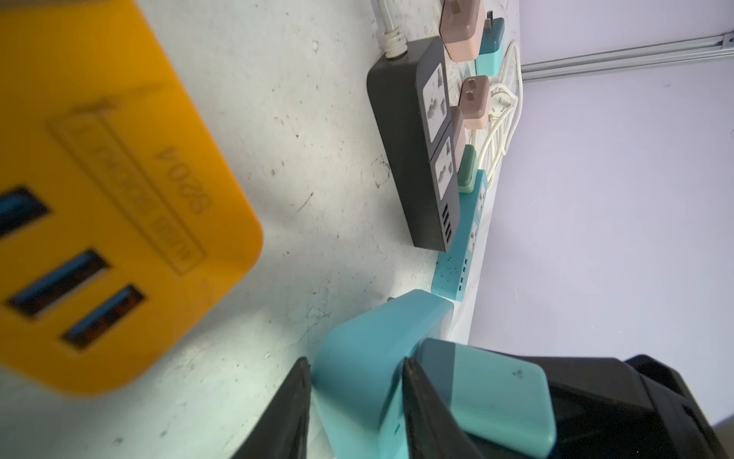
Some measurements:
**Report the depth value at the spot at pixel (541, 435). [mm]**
About 83 millimeters from the camera.

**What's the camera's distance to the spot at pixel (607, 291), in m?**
The camera is 0.580 meters from the spot at pixel (607, 291).

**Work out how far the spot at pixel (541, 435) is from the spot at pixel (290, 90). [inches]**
My estimate is 5.9 inches.

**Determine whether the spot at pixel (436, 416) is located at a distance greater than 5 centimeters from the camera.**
yes

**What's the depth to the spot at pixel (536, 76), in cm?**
I'd say 68.8 centimeters.

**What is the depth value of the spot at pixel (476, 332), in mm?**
The camera is 702 millimeters from the spot at pixel (476, 332).

